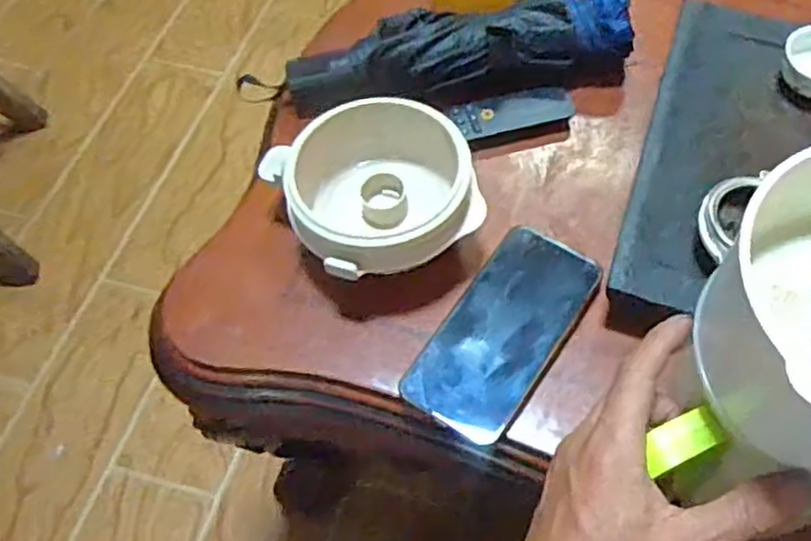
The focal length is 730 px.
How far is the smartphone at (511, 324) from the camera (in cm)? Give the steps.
Edges: (562, 243), (441, 424)
Real size across the line of sight ≈ 14.7 cm
Size in the image = sqrt((562 - 441)^2 + (424 - 243)^2) = 218 px
Depth = focal length * real size / size in the image = 730 * 14.7 / 218 = 49.2 cm
